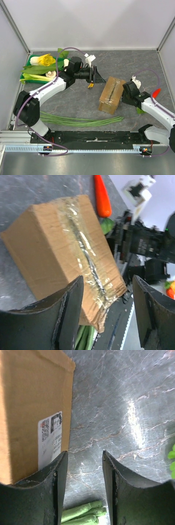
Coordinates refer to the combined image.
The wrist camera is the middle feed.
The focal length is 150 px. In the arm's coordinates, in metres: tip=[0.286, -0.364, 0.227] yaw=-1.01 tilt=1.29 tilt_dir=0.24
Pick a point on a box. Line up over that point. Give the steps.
Box: at (62, 244)
Spot straight below the gripper: (27, 291)
Offset right in the image ≈ -0.006 m, after correcting for the viewing angle (in raw pixels, the point is right of the landing spot)
Offset up in the image ≈ 0.058 m
Image right, in the arm's axes = (cos(yaw), sin(yaw)) = (cos(-1.01), sin(-1.01)) = (0.532, -0.847)
Image up, in the arm's axes = (-sin(yaw), cos(yaw)) = (0.847, 0.532)
Move = offset right × image right + offset up × image up = -0.006 × (0.532, -0.847) + 0.058 × (0.847, 0.532) = (0.046, 0.036) m
New position = tip + move = (0.286, -0.364) + (0.046, 0.036) = (0.332, -0.328) m
Length of the move = √(0.046² + 0.036²) = 0.058 m
Lined up already (within 0.02 m)? 0.058 ≥ 0.02, so no
